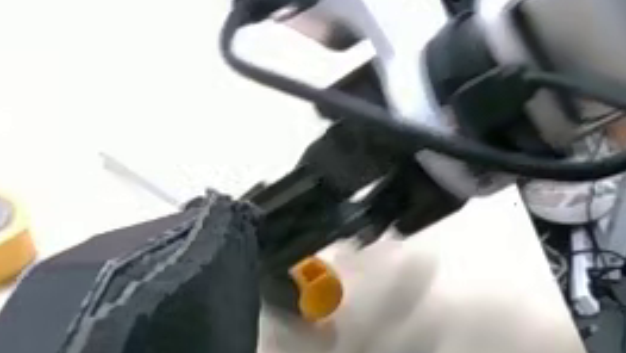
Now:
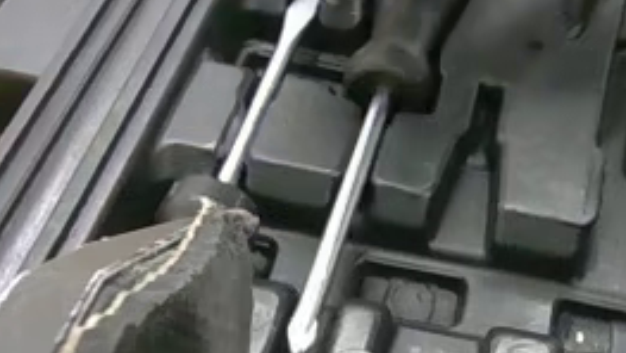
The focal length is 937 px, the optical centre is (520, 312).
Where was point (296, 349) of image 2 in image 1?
out of view
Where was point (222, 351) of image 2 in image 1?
on the gripper
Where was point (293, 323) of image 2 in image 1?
out of view
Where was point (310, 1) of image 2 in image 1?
out of view
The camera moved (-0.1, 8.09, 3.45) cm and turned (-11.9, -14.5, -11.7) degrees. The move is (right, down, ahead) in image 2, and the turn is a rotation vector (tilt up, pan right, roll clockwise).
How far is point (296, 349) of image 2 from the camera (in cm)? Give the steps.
Same point in image 1: out of view, so can't triangulate
Estimated depth ≈ 18.0 cm
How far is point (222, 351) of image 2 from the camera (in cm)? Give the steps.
Same point in image 1: it moves with the camera, so can't triangulate
Estimated depth ≈ 8.7 cm
